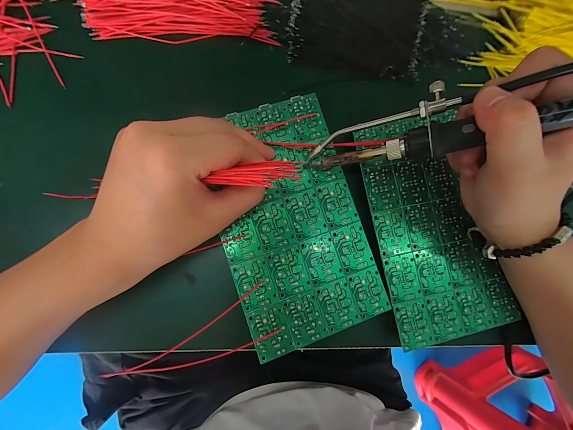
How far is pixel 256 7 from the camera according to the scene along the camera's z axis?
0.691 feet

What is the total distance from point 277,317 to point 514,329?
19.5cm

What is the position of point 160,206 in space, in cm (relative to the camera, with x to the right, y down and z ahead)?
(-6.3, -0.4, 13.3)

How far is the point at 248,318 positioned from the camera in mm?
185

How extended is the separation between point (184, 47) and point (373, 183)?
188mm

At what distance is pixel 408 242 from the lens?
207mm

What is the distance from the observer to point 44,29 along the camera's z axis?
20.1 cm

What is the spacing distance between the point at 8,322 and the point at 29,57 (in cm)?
18.9

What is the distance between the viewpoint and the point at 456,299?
20.7 cm

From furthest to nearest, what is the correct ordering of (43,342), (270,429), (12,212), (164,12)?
1. (270,429)
2. (164,12)
3. (12,212)
4. (43,342)

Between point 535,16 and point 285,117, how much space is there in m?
0.26

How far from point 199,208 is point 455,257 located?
0.640 ft

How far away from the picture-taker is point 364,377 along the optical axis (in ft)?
1.13

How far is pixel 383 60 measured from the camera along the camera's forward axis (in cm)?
22.8

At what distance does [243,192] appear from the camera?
166 millimetres

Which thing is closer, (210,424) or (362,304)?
(362,304)

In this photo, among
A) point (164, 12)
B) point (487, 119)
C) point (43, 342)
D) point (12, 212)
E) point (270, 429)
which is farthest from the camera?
point (270, 429)

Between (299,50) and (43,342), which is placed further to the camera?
(299,50)

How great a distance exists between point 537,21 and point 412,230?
23.4cm

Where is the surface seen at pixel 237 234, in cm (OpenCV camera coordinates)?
(-3.5, 1.4, 19.2)

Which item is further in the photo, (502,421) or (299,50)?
(502,421)

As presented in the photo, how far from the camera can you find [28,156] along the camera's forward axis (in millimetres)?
191

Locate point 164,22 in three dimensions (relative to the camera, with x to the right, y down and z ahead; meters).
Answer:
(-0.095, -0.150, 0.208)
